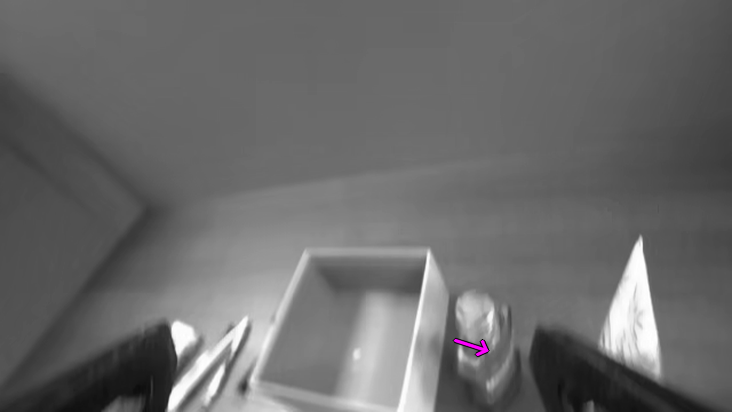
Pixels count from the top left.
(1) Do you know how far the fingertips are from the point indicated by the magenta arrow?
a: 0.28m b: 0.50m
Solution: a
